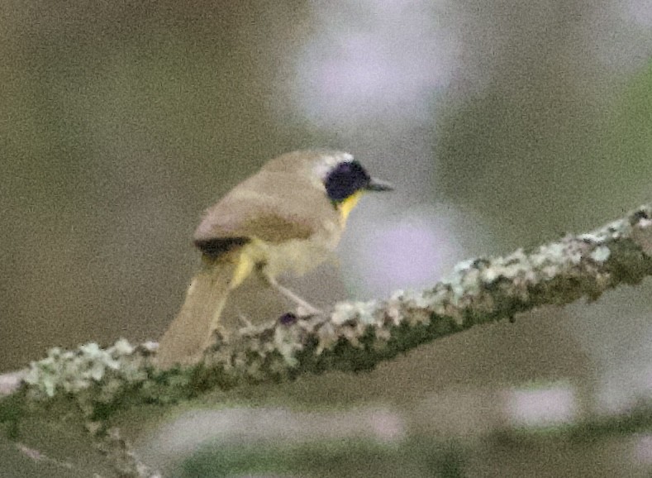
The estimated width of the bird at x=265, y=239 is 2.1 inches.
The camera is separated from the bird at x=265, y=239 by 16.7 inches.
